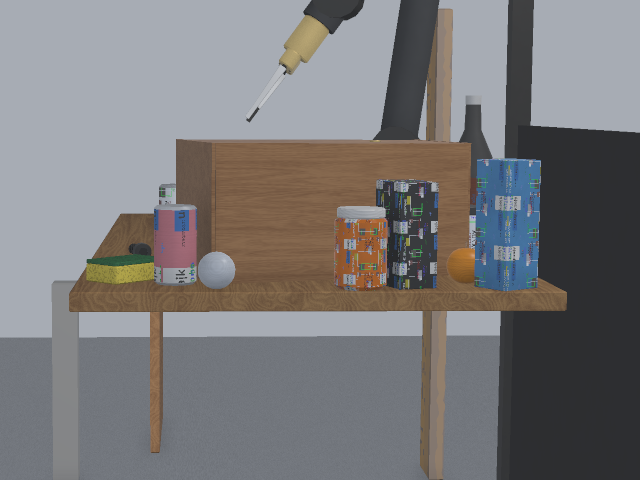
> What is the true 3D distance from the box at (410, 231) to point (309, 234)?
About 0.18 m apart.
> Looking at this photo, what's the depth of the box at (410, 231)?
2.07 m or so.
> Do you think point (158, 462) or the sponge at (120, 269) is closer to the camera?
The sponge at (120, 269) is nearer the lens.
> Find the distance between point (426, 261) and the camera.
Its depth is about 2.09 m.
